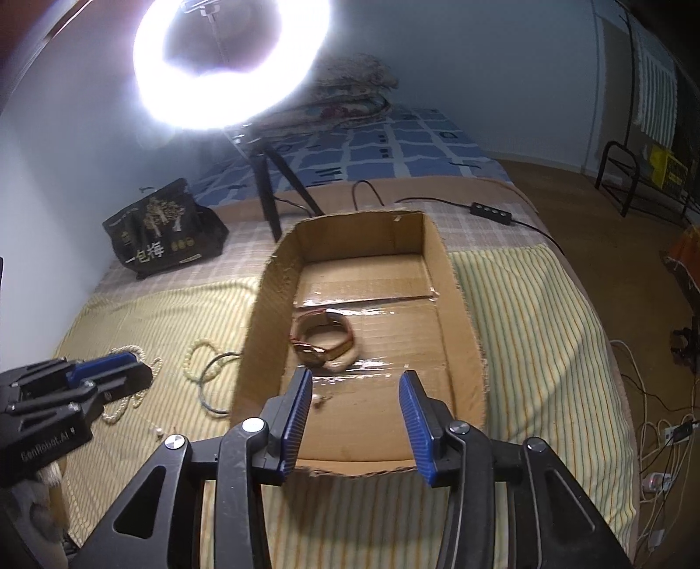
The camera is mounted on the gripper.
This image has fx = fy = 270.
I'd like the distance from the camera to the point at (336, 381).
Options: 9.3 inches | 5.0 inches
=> 9.3 inches
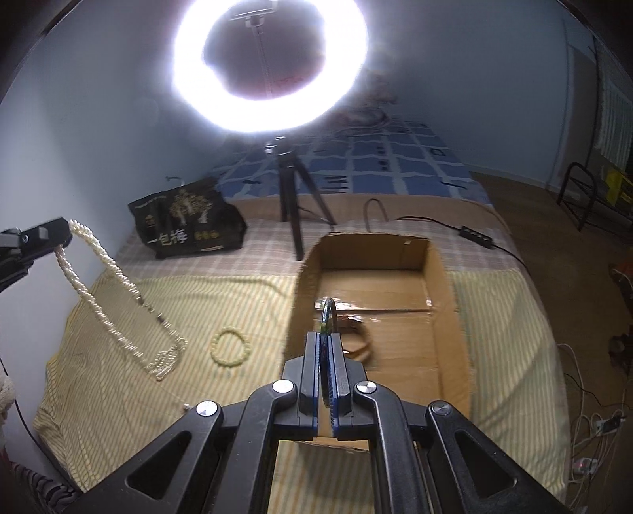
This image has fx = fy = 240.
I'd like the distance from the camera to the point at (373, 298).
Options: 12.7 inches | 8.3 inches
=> 12.7 inches
